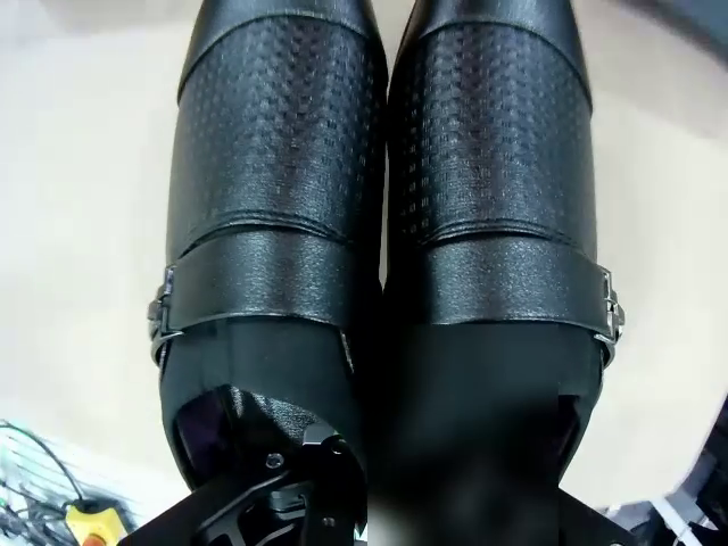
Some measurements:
Camera distance of the spot at 17,196?
[1] 22.7cm
[2] 11.5cm
Answer:
1
Camera distance of the spot at 304,296?
[1] 10.9cm
[2] 5.9cm
[3] 20.3cm
Answer:
1
Camera distance of the spot at 379,15?
[1] 38.5cm
[2] 20.8cm
Answer:
2
Camera distance of the spot at 622,248?
[1] 24.7cm
[2] 11.4cm
Answer:
1
Camera distance of the spot at 234,408?
[1] 22.0cm
[2] 7.7cm
[3] 15.5cm
[4] 10.9cm
Answer:
4
Camera distance of the spot at 211,131?
[1] 11.6cm
[2] 24.1cm
Answer:
1
How far off is the spot at 379,15 from the spot at 234,408?
[1] 7.1cm
[2] 10.4cm
[3] 22.2cm
[4] 15.2cm
Answer:
3
Checking: how far is the spot at 135,394 from my camera right now?
[1] 15.0cm
[2] 47.6cm
[3] 26.7cm
[4] 84.7cm
Answer:
3
